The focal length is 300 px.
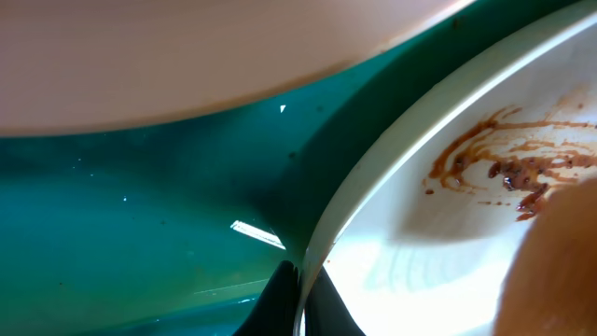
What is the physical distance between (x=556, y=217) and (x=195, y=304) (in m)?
0.144

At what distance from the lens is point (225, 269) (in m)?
0.106

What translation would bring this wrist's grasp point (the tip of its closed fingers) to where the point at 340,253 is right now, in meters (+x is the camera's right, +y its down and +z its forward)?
(0.015, -0.006, 0.005)

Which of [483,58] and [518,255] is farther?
[518,255]

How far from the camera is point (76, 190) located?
0.074 m

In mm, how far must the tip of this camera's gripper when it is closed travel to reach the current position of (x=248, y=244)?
19

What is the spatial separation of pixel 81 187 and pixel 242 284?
0.211 feet

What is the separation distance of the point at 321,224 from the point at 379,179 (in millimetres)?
22

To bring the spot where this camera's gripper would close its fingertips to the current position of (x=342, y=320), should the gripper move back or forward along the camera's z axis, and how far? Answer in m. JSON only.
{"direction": "back", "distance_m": 0.035}

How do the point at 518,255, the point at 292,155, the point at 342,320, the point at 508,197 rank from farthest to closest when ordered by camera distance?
the point at 518,255, the point at 508,197, the point at 292,155, the point at 342,320

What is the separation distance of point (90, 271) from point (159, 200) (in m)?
0.037

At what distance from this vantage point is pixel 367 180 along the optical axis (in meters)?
0.077

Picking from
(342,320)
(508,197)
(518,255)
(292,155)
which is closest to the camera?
(342,320)

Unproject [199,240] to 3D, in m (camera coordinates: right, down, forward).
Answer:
(-0.031, 0.022, 0.094)

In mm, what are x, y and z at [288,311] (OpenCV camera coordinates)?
(-2, 30, 63)

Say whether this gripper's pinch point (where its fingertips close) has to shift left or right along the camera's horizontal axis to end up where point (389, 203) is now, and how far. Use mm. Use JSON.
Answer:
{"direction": "right", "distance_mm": 28}

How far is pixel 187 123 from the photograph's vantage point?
69 millimetres

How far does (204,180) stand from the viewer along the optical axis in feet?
0.265

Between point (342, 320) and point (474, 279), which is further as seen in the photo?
point (474, 279)

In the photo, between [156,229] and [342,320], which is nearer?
[342,320]

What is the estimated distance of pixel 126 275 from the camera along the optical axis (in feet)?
0.319

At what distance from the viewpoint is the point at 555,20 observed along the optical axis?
6.8 cm

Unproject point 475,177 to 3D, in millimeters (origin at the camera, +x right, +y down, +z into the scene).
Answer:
(55, 3, 94)

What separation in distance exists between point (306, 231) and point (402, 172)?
0.037 m

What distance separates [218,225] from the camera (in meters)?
0.092

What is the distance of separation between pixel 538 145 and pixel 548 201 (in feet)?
0.104

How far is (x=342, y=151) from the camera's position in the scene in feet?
0.279
